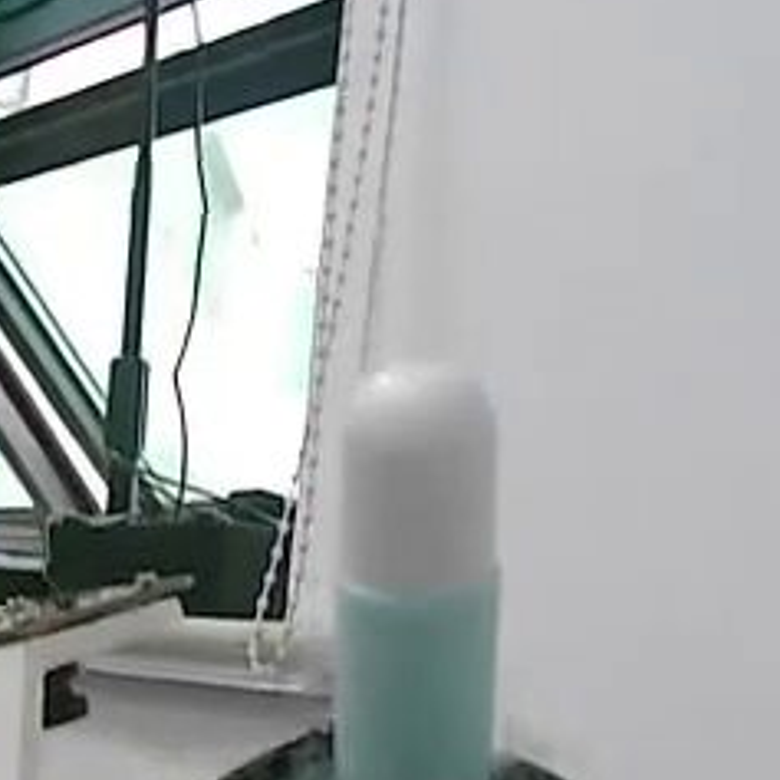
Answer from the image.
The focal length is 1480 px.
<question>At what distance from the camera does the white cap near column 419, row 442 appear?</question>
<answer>12 centimetres</answer>
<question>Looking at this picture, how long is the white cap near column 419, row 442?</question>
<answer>2 centimetres</answer>
